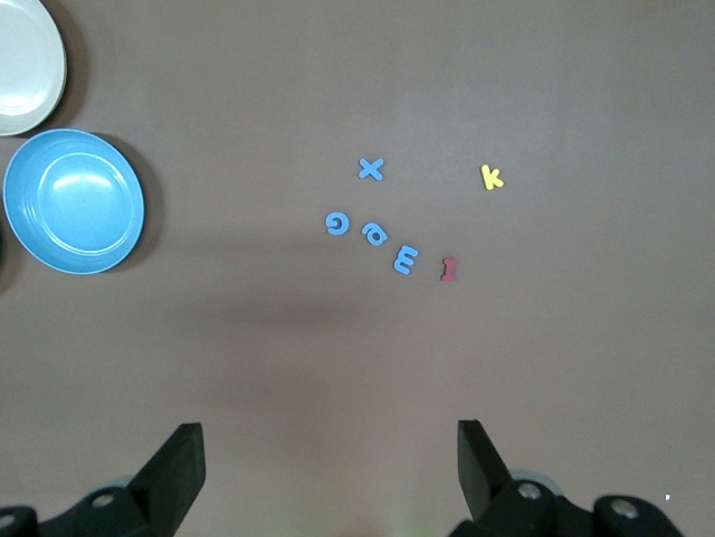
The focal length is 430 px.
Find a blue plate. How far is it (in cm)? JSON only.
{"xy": [73, 196], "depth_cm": 60.6}
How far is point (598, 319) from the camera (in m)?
0.61
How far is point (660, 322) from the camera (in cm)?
60.2
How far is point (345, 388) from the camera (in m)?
0.65
